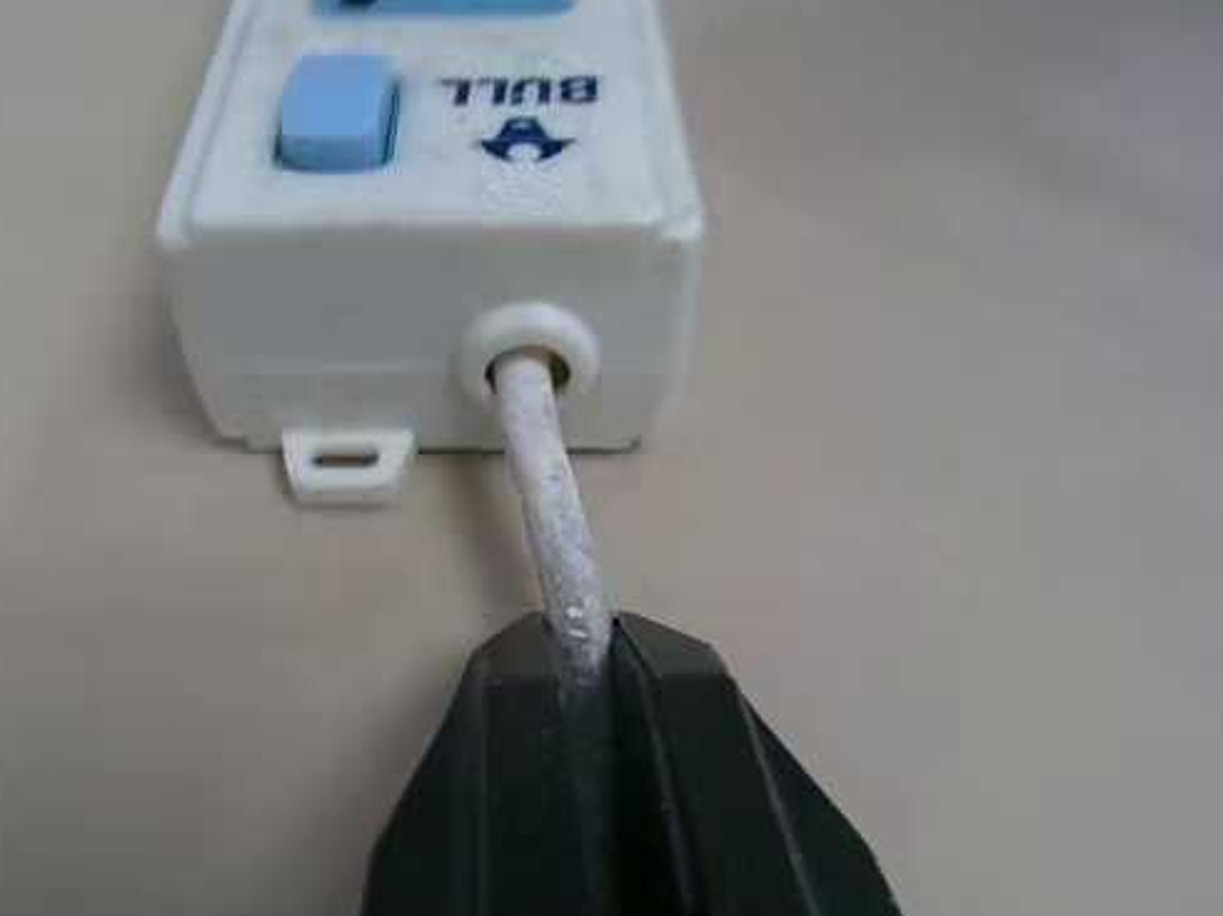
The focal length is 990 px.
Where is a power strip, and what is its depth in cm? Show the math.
Pixel: (435, 180)
Edges: (158, 239), (702, 239)
Apparent size = 702 - 158 = 544 px
Actual size: about 5.6 cm
Distance = focal length * actual size / apparent size = 990 * 5.6 / 544 = 10.2 cm
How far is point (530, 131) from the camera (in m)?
0.106
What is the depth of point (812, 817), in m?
0.068
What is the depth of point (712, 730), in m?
0.073
